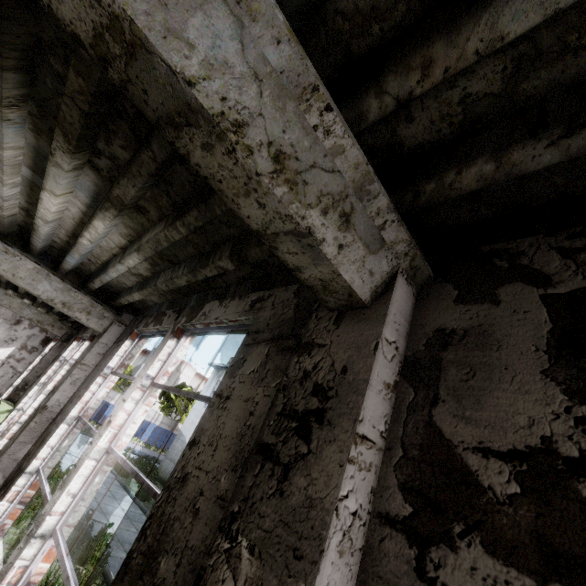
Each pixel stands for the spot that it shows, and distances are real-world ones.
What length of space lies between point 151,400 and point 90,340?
577 centimetres

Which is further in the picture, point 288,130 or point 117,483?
point 117,483

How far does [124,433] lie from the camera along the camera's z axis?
3.37m

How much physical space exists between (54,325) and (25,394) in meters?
2.23

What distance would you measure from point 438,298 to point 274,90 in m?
1.28

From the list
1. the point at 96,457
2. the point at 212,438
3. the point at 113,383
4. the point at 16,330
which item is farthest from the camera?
the point at 16,330

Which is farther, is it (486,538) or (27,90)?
(27,90)

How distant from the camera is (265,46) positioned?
1.04 m

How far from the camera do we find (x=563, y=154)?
1176 mm

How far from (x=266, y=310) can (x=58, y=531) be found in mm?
2951

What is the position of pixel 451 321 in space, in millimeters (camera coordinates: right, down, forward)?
(798, 145, 1472)

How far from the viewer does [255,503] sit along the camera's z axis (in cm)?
124

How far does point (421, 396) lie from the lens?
1331 mm

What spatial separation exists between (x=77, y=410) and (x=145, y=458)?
83.5 feet

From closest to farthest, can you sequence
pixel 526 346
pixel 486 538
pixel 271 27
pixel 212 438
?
pixel 486 538, pixel 271 27, pixel 526 346, pixel 212 438

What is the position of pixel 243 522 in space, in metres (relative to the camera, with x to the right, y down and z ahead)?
(-0.21, 0.96, 1.22)

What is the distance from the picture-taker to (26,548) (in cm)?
276

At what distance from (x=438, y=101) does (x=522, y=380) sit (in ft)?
4.09

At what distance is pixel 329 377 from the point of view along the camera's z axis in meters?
1.42

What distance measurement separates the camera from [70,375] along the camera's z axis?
5.27m

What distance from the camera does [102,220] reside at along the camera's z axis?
3186 millimetres

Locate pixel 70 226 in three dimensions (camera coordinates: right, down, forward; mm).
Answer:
(-3082, -921, 4066)

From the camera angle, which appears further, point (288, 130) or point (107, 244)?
point (107, 244)
